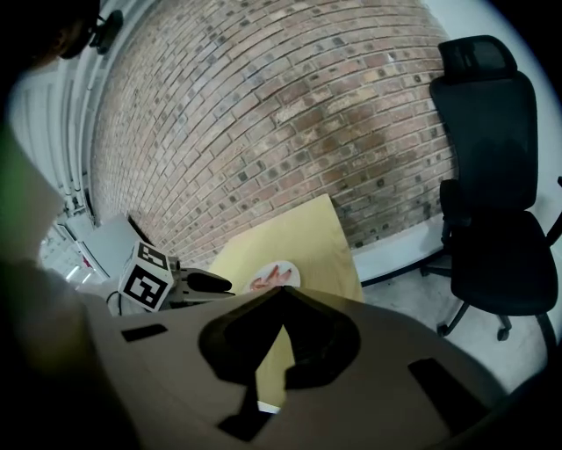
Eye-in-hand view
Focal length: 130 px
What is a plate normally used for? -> A plate is normally used for holding or serving food.
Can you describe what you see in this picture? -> A wide-angle view shows a gripper in front of a yellow-covered table with a round white plate holding reddish items, beside a brick wall, with a black office chair to the right and another gripper with a black-and-white marker cube to the left.
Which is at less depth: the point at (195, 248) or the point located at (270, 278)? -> the point located at (270, 278)
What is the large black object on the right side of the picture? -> It is an office chair with a headrest and armrests.
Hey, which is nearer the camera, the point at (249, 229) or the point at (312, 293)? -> the point at (312, 293)
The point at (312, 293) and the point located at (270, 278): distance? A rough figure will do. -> 229 mm
